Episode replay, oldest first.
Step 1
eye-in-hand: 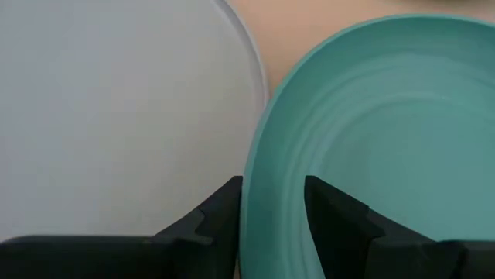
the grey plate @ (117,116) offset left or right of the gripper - Left: 0.082 m.
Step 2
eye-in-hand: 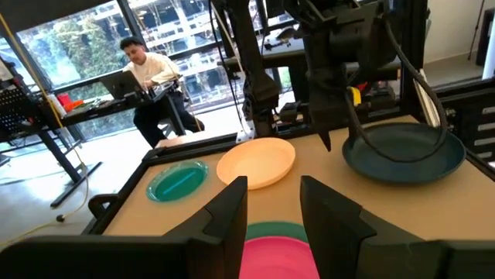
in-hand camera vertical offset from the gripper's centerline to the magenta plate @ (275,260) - Down: 0.223 m.
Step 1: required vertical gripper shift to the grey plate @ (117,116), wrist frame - Up: 0.022 m.
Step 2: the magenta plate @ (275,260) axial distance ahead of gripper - 0.179 m.
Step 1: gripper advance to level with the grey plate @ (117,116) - 0.034 m.
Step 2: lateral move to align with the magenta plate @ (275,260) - Right: 0.026 m.
